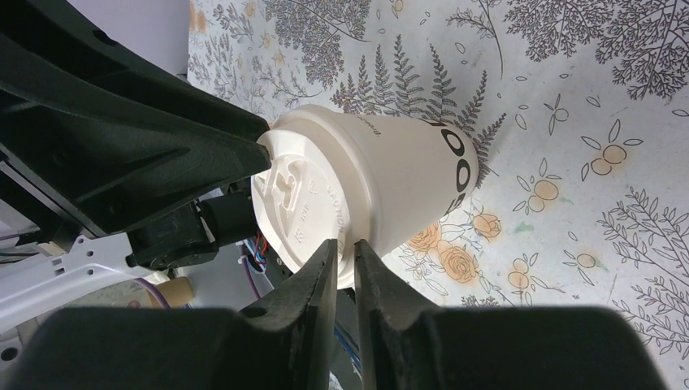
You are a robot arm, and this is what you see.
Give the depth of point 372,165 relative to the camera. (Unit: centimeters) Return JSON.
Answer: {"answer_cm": 14.5}
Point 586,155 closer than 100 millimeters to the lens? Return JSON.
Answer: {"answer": false}
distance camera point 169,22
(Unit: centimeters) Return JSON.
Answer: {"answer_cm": 53.0}
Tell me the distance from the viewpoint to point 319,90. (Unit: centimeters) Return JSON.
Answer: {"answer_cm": 32.5}
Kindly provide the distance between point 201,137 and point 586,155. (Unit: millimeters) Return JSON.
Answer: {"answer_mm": 187}
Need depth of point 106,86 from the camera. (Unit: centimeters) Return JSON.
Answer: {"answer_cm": 14.9}
